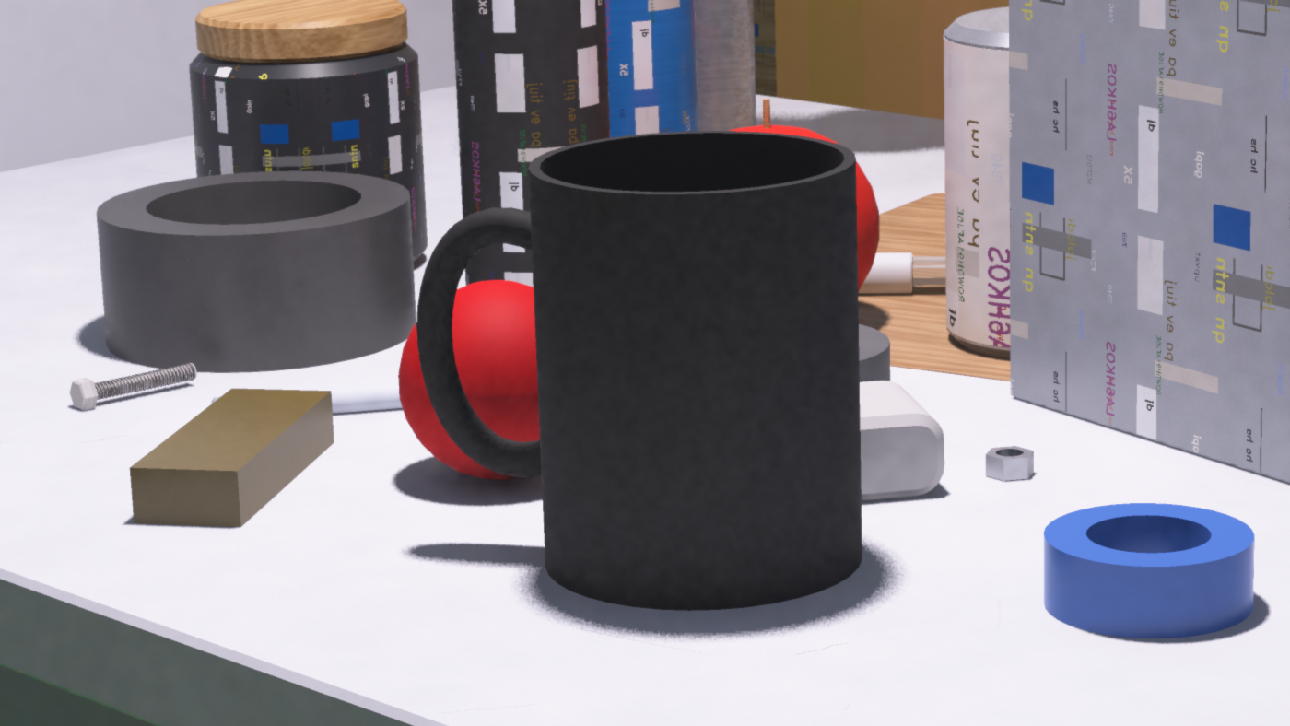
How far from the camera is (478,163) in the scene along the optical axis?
110.8 cm

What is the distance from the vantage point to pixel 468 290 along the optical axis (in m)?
0.94

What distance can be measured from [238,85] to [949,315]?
288mm

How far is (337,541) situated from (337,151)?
1.051 ft

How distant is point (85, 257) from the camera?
1277 millimetres

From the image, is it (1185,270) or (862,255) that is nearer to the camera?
(1185,270)

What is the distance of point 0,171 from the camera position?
4.780ft

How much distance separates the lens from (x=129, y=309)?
3.623ft

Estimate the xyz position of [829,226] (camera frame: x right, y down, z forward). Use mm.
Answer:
(48, -35, 829)

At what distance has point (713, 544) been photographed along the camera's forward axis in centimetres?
83.3

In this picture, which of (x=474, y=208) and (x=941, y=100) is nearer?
(x=474, y=208)

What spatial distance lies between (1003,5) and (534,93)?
26.49 inches

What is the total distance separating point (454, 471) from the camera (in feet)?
3.18

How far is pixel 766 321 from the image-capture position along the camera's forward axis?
2.694 feet

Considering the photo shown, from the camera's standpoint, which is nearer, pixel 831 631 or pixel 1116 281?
pixel 831 631

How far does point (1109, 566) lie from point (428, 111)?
0.82 m

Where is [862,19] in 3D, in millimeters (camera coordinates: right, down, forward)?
(122, -192, 1792)
